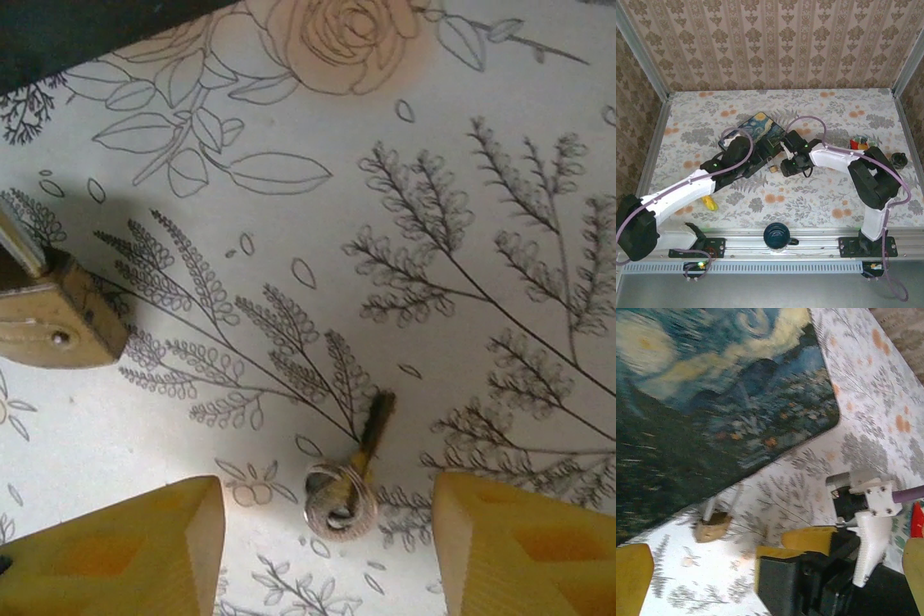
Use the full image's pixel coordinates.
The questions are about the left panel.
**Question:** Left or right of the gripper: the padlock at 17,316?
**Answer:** left

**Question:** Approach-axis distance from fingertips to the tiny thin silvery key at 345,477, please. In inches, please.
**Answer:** around 0.4 inches

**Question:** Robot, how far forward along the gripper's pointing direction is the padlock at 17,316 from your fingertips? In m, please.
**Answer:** around 0.010 metres

